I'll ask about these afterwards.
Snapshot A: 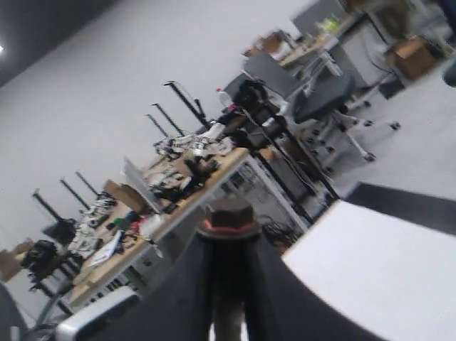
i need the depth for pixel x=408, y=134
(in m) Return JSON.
{"value_m": 2.44}
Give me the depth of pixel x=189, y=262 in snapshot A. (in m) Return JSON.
{"value_m": 0.09}
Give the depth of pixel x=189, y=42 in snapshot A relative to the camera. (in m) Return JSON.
{"value_m": 3.97}
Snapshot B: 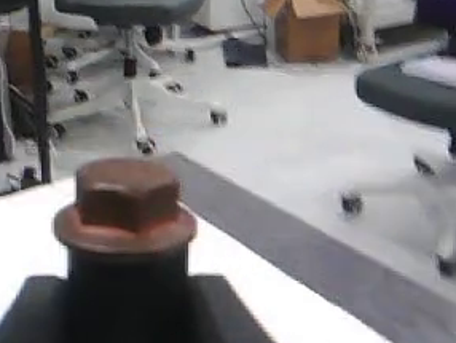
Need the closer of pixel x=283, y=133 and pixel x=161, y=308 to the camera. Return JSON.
{"value": "pixel x=161, y=308"}
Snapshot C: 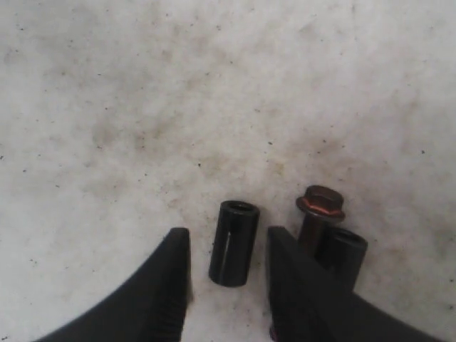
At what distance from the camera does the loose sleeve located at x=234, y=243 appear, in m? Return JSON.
{"value_m": 0.15}
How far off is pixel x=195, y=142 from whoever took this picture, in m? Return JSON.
{"value_m": 0.16}
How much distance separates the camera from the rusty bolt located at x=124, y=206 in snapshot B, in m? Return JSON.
{"value_m": 0.11}
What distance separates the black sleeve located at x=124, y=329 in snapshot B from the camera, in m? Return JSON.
{"value_m": 0.11}
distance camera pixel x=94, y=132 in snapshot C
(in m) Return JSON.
{"value_m": 0.17}
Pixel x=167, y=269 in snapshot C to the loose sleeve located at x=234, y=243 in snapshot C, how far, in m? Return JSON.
{"value_m": 0.06}
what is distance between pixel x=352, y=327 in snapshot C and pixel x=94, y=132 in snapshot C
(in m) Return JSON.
{"value_m": 0.14}
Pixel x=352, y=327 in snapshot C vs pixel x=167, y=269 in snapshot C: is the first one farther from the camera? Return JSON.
{"value": false}
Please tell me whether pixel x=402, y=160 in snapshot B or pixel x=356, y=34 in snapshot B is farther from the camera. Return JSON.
{"value": "pixel x=356, y=34 in snapshot B"}
